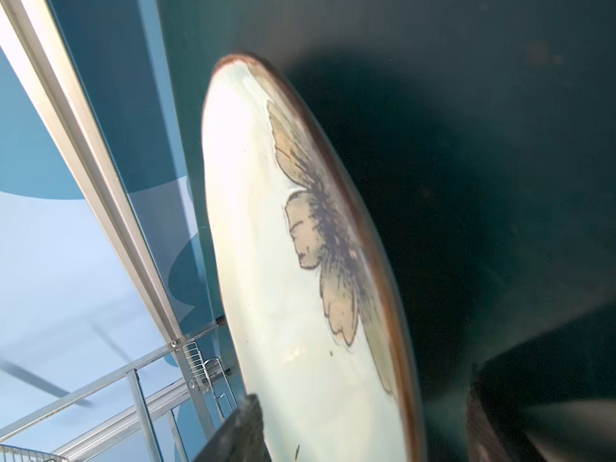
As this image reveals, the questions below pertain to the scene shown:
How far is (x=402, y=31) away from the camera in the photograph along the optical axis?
0.072m

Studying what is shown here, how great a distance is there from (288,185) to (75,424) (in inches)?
38.35

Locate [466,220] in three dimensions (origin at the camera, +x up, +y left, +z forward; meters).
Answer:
(0.003, -0.038, 0.072)

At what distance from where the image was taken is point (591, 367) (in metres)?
0.057

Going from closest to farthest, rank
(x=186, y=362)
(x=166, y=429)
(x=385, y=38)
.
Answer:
(x=385, y=38) → (x=186, y=362) → (x=166, y=429)

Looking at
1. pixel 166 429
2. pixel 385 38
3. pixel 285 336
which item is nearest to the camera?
pixel 385 38

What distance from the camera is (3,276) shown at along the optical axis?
435 mm

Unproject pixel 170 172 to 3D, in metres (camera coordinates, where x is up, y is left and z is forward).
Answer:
(0.067, 0.161, 0.416)

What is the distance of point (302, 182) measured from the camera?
11.6 centimetres

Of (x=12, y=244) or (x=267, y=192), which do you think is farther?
(x=12, y=244)

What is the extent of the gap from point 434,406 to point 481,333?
4.4 cm

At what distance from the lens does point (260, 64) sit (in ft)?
0.285

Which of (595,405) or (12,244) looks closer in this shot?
(595,405)

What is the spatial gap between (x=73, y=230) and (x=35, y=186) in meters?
0.075

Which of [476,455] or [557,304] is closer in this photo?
[557,304]

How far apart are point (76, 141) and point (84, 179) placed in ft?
0.112

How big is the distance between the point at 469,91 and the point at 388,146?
2.9 cm

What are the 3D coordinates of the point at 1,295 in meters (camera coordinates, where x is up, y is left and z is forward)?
(-0.073, 0.366, 0.455)

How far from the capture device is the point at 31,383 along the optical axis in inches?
24.41

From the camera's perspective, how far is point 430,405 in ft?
0.364

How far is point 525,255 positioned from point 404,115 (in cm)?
4.3

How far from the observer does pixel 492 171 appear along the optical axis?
0.063 meters

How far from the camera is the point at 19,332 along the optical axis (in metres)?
0.516
